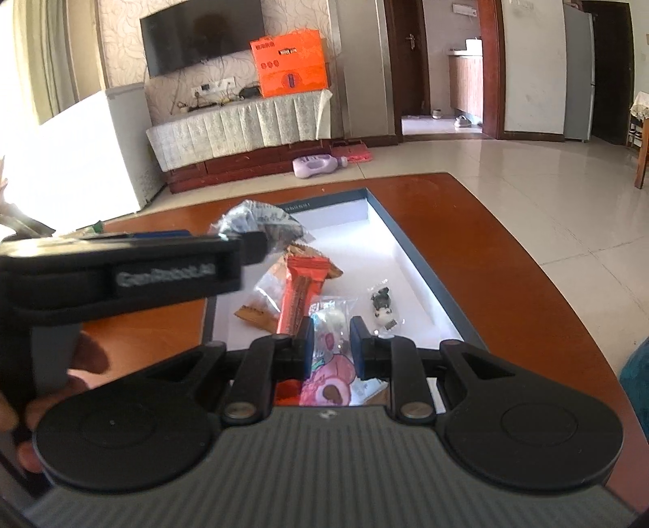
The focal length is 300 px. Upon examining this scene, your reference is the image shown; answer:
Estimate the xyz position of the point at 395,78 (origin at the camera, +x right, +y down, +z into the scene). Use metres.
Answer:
(0.466, -1.229, 1.889)

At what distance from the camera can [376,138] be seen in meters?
2.125

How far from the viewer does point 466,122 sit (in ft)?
8.553

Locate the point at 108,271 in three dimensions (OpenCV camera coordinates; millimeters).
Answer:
(-70, 7, 75)

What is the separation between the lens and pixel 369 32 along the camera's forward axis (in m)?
1.665

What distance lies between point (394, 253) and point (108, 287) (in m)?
0.255

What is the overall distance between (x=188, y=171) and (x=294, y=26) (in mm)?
1249

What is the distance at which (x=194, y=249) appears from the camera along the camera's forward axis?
9.8 centimetres

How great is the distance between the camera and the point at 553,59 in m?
1.688

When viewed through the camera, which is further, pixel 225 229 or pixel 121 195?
pixel 121 195

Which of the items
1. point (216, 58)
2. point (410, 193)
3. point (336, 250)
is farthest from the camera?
point (216, 58)

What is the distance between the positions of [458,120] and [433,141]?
81.3 centimetres

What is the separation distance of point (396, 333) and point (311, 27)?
2.165 metres

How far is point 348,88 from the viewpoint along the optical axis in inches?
74.98

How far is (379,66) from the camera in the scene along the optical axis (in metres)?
1.815

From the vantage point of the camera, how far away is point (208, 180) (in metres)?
1.850

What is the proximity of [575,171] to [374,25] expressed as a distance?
1.751 meters

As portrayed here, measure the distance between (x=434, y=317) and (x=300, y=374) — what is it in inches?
6.42

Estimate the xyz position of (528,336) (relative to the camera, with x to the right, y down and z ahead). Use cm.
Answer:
(15.8, 7.0, 19.5)

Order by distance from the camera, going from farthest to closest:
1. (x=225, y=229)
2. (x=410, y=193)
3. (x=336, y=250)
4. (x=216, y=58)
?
(x=216, y=58), (x=410, y=193), (x=336, y=250), (x=225, y=229)

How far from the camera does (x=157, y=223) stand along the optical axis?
44.7 centimetres

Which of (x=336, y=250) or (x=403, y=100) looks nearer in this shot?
(x=336, y=250)
